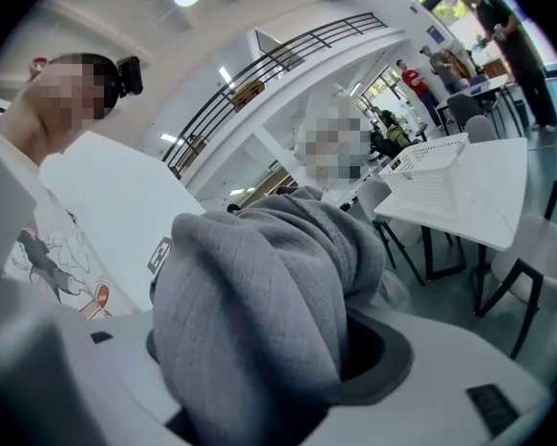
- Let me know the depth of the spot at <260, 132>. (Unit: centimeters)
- 250.0 cm
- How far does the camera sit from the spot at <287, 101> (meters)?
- 2.314 m
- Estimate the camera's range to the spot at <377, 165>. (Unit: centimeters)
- 257.5 cm
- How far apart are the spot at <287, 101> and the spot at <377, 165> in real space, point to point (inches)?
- 87.5 in
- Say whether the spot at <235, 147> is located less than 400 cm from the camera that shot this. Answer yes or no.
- Yes
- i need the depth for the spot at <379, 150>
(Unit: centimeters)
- 158.4 cm
